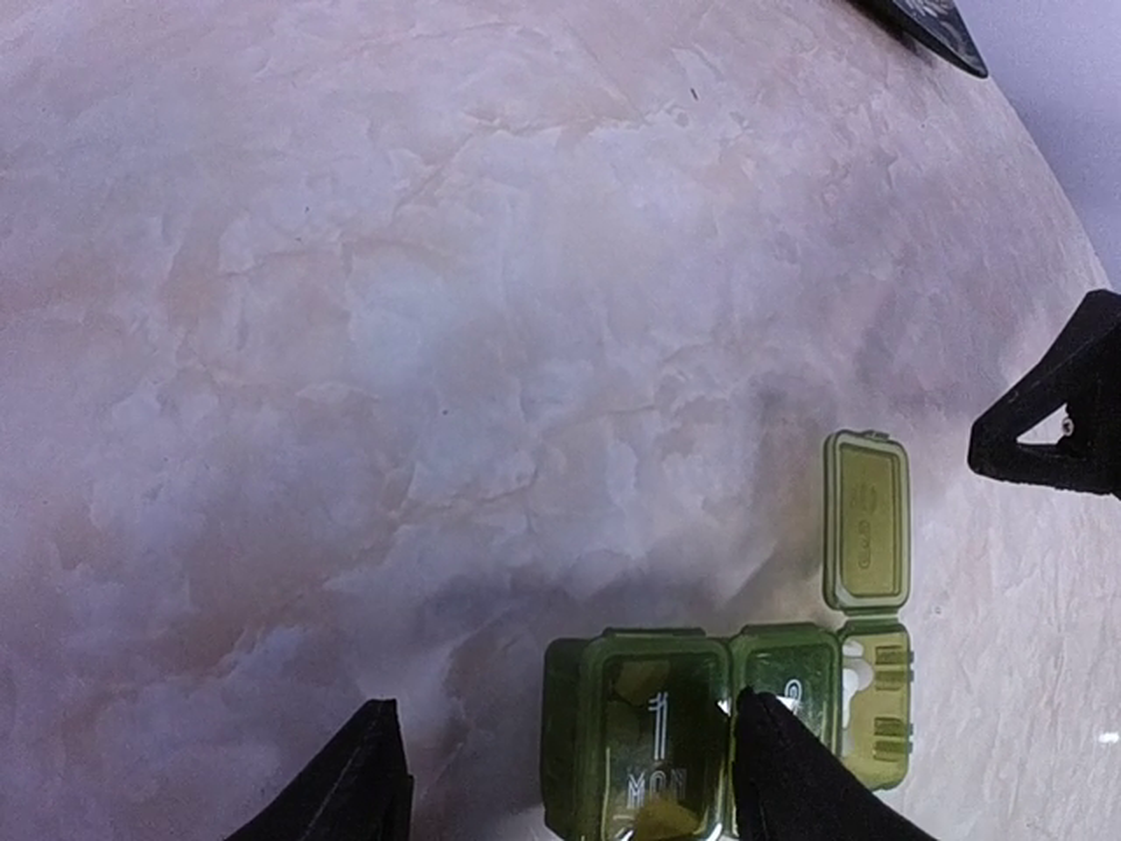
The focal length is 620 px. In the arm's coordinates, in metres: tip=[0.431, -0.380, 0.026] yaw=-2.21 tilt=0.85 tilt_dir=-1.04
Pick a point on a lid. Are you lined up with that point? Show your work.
Lid: at (866, 465)
Spot straight below the gripper: (570, 727)
Error right in the picture: about 0.073 m
Error up in the picture: about 0.049 m
Picture right, in the arm's axes = (cos(yaw), sin(yaw)) = (cos(-2.21), sin(-2.21)) = (-0.597, -0.803)
Picture up, in the arm's axes = (-sin(yaw), cos(yaw)) = (0.803, -0.597)
Move = error right * picture right + error up * picture up = 0.073 * (-0.597, -0.803) + 0.049 * (0.803, -0.597) = (-0.004, -0.088) m
Goal = tip + move = (0.431, -0.380) + (-0.004, -0.088) = (0.427, -0.468) m
Length of the move = sqrt((-0.004)^2 + (-0.088)^2) = 0.088 m
Lined up (within 0.02 m)? 0.088 >= 0.02, so no
